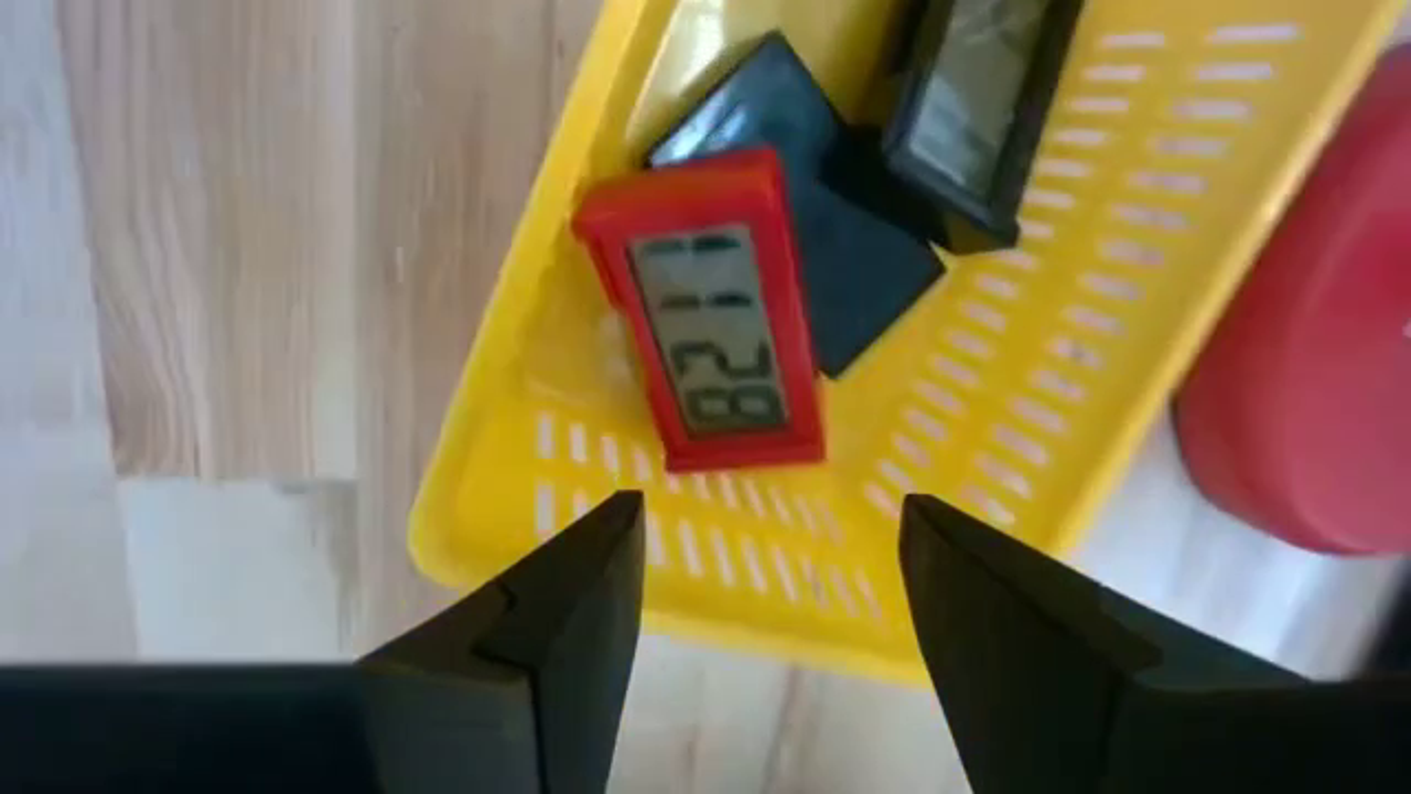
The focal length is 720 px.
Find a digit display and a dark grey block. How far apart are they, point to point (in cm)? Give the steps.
Digit display: pixel (704, 314), depth ≈ 13.1 cm
Dark grey block: pixel (984, 93), depth ≈ 13.2 cm
Gap across the image ≈ 6.6 cm
Depth gap = 13.2 - 13.1 = 0.1 cm
Straight-line distance = √(gap across the image² + depth gap²) = √(6.6² + 0.1²) = 6.6 cm
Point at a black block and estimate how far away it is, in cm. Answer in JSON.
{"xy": [814, 217], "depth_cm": 14.1}
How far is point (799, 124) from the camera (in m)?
0.134
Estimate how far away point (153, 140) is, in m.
0.124
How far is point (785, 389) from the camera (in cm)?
14.0
